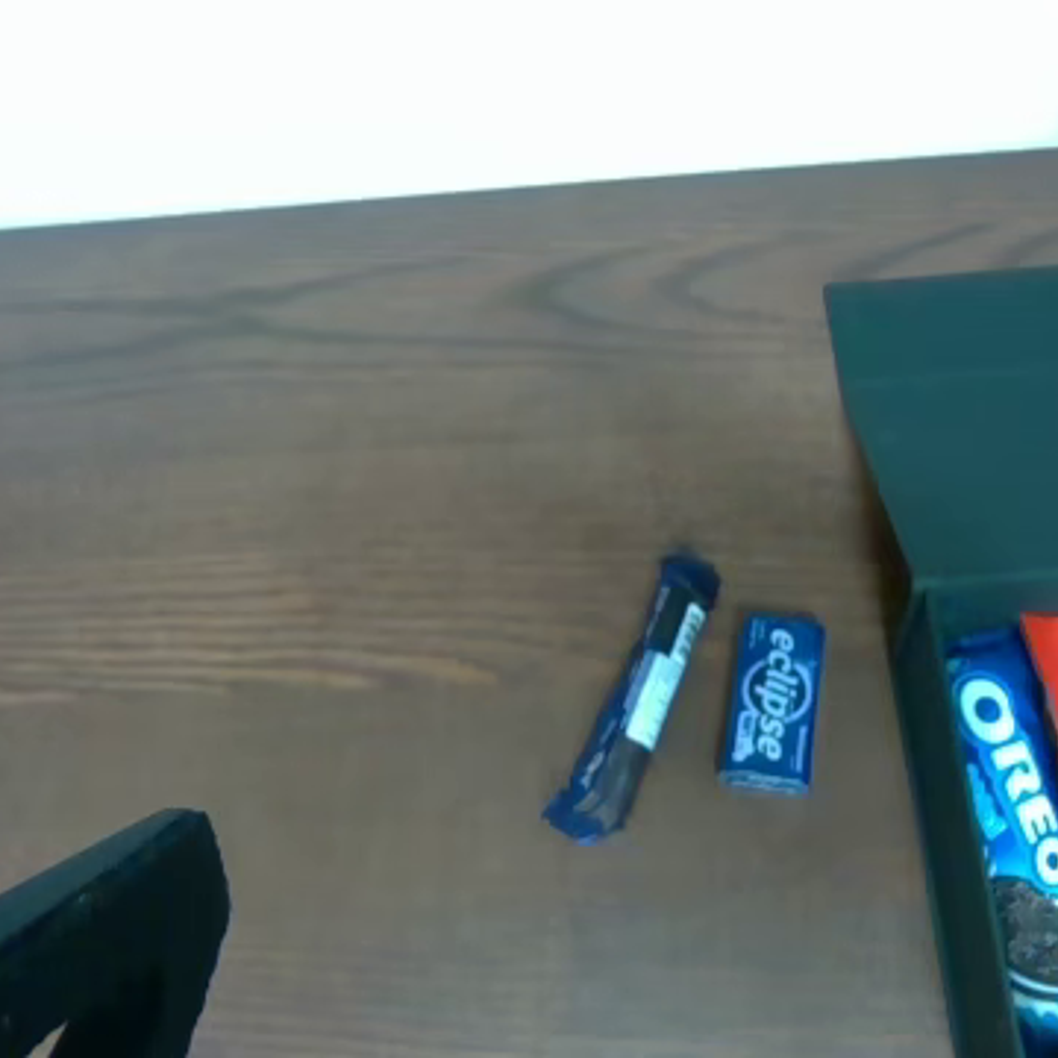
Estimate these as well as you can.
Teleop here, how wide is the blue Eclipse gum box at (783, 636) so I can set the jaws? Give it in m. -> 0.037 m
